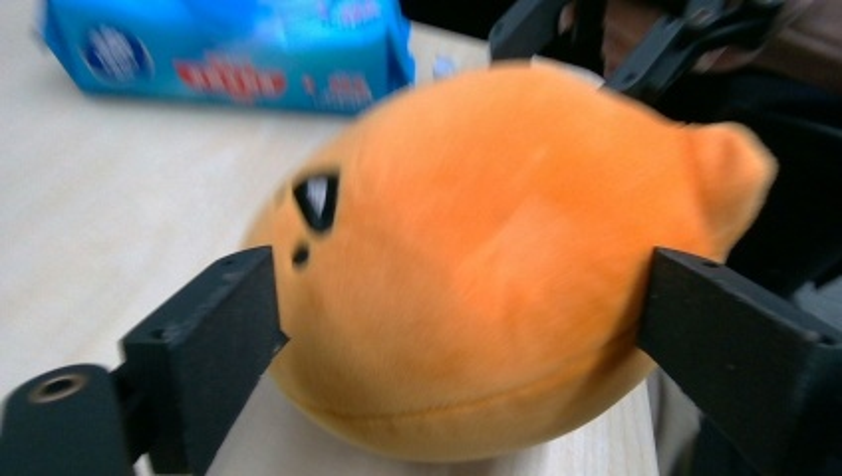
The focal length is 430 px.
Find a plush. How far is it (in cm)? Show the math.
Location: (465, 225)
Edges: (332, 141), (635, 346)
Size in pixels = √((635 - 332)² + (346 - 141)²) = 366 px
True size ≈ 9.1 cm
Depth = focal length × true size / size in pixels = 430 × 9.1 / 366 = 10.7 cm
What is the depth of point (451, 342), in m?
0.10
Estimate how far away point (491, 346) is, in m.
0.10
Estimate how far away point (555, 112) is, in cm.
10.1
